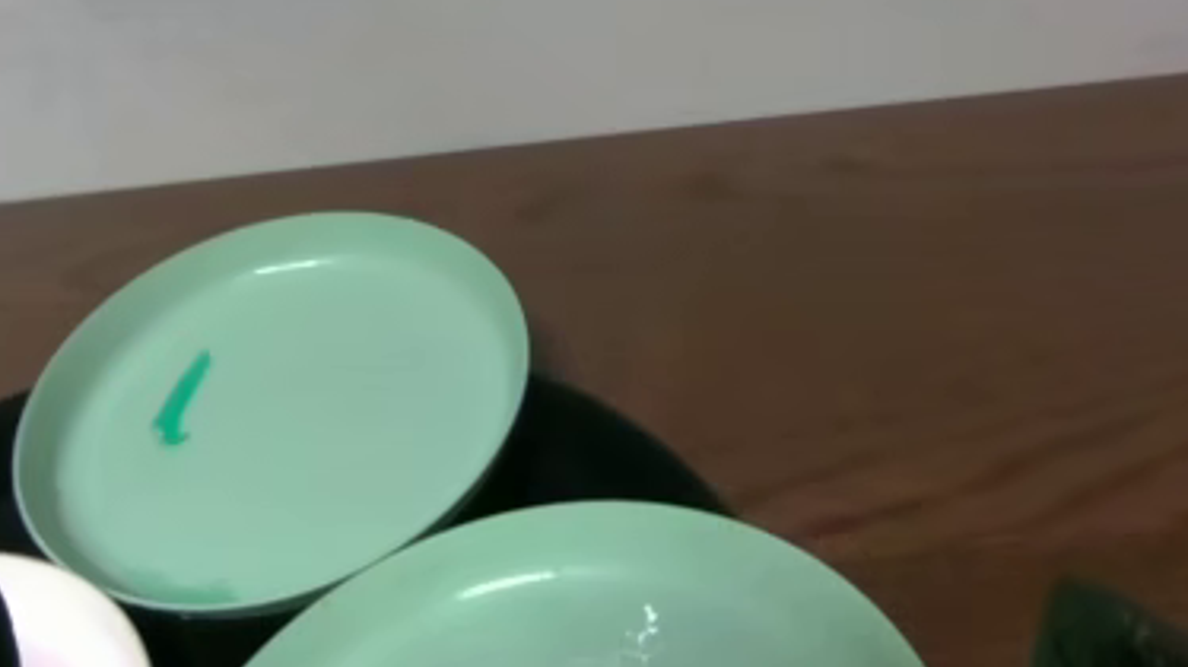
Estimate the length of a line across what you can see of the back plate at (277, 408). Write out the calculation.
Physical size ≈ 18.2 cm
Edge pixels: (39, 543), (502, 278)
Size in pixels = sqrt((502 - 39)^2 + (543 - 278)^2) = 533 px
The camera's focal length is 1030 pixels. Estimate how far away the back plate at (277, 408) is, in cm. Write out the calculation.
Distance = focal length * physical size / size in pixels = 1030 * 18.2 / 533 = 35.2 cm
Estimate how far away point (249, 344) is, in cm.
41.0
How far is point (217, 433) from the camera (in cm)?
38.0
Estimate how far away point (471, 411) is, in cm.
36.0
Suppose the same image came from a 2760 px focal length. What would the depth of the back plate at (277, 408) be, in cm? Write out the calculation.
Distance = focal length * physical size / size in pixels = 2760 * 18.2 / 533 = 94.2 cm
